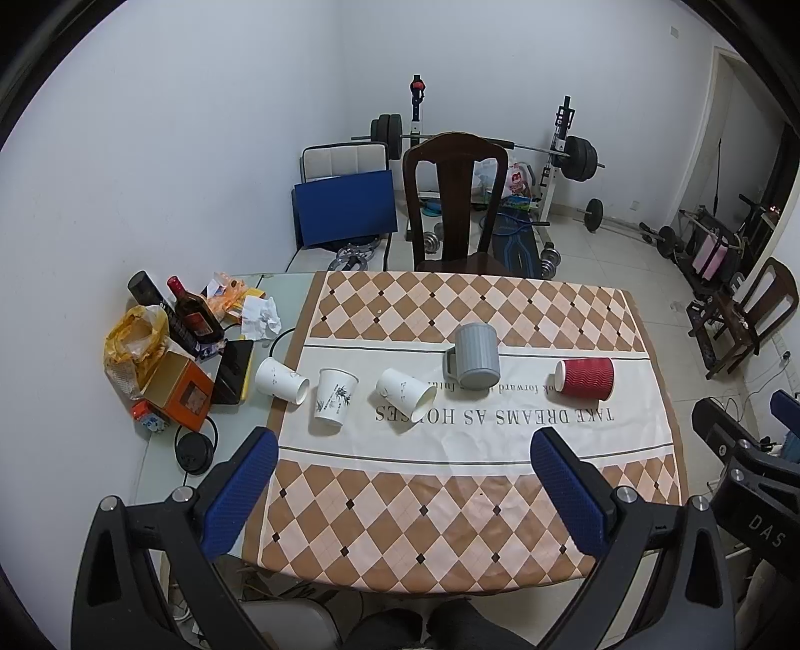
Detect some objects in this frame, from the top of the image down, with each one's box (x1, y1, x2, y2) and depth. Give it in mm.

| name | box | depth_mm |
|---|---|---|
| black barbell | [352, 114, 605, 182] | 1503 |
| dark wooden chair | [402, 132, 510, 276] | 975 |
| white chair | [300, 142, 388, 182] | 1207 |
| blue rectangular board | [294, 170, 398, 246] | 1250 |
| black cylindrical bottle | [128, 270, 200, 356] | 435 |
| red wine bottle | [167, 276, 224, 344] | 566 |
| crumpled white tissue | [241, 296, 282, 340] | 664 |
| gray mug | [444, 322, 500, 390] | 520 |
| orange cardboard box | [144, 352, 214, 432] | 449 |
| red paper cup | [555, 358, 614, 400] | 496 |
| white paper cup | [256, 358, 310, 404] | 519 |
| white paper cup | [376, 368, 437, 422] | 492 |
| white paper cup | [314, 368, 358, 426] | 508 |

